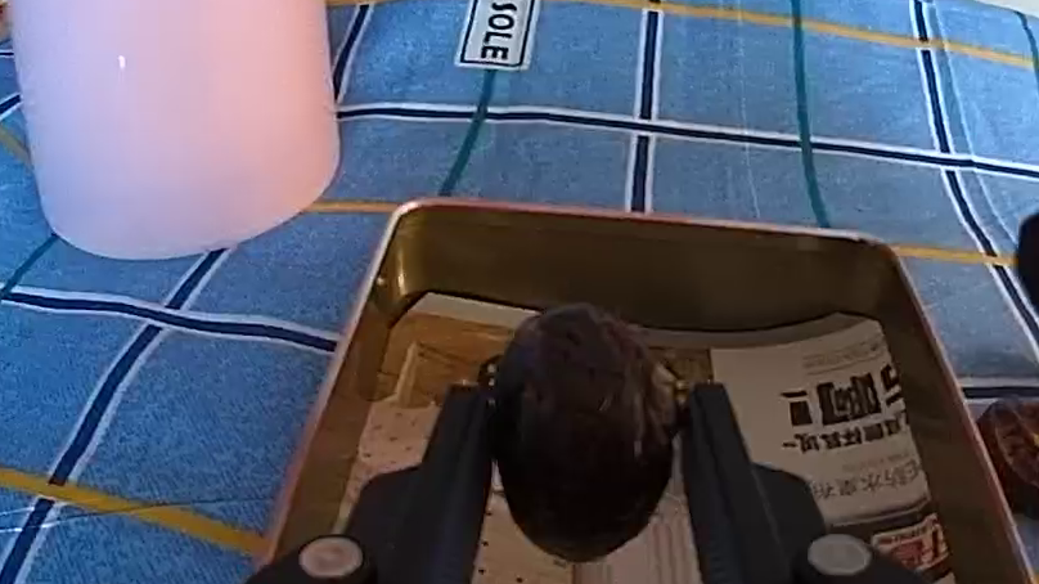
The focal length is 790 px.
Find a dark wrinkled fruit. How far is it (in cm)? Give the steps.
Position in the image: (585, 447)
Opposite edges: (490, 433), (678, 433)
Span in pixels = 678 - 490 = 188 px
Actual span ~ 2.6 cm
Distance from the camera = focal length * actual span / span in pixels = 790 * 2.6 / 188 = 10.9 cm
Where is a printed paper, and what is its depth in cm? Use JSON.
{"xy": [846, 412], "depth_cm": 21.7}
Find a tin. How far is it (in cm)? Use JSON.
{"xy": [628, 241], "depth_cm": 23.0}
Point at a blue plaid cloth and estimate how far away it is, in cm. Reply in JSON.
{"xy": [737, 90], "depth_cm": 38.2}
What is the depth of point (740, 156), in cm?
35.5
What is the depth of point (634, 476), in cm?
10.2
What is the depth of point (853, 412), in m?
0.22
